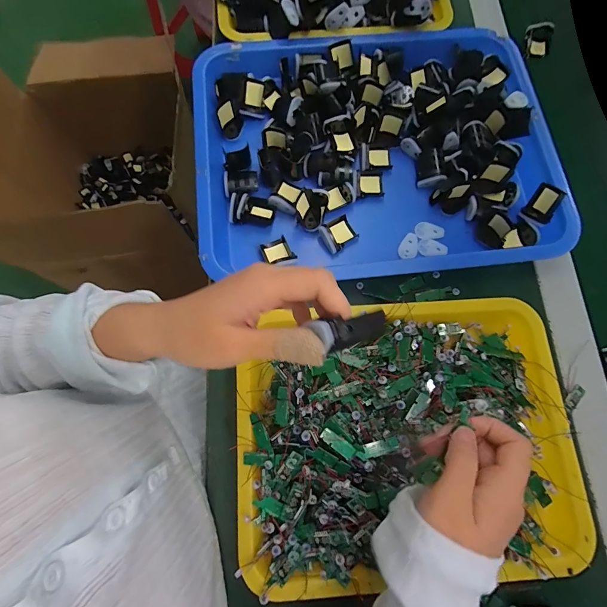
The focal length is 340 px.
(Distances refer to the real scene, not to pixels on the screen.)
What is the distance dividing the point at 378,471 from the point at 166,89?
112.3 cm

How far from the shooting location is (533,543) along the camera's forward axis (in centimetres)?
32.3

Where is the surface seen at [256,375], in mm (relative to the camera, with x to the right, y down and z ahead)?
(-49, 76, 356)

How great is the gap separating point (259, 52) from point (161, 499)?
518 millimetres

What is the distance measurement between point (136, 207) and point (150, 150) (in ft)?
2.332

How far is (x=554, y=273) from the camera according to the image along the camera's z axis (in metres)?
0.407

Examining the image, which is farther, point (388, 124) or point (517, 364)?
point (388, 124)

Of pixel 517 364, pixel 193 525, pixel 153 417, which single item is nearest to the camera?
pixel 193 525

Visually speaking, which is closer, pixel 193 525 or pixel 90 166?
pixel 193 525

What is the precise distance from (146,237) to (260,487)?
468mm

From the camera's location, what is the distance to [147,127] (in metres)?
1.078

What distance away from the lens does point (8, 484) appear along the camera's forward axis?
173 mm

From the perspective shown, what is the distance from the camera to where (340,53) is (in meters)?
0.444

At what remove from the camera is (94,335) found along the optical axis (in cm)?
22.3

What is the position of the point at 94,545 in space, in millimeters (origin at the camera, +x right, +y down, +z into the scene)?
(-115, 133, 185)

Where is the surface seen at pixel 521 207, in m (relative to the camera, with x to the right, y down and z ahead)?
(0.277, -0.122, 0.429)

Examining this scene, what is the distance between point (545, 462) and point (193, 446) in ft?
1.217

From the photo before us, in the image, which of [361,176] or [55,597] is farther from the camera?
[361,176]

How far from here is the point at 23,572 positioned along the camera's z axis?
157mm

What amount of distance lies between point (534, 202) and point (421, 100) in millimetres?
196

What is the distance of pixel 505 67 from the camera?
0.463m

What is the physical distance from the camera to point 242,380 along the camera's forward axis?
342 mm

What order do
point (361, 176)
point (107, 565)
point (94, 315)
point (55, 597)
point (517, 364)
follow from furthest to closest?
point (361, 176) > point (517, 364) > point (94, 315) > point (107, 565) > point (55, 597)
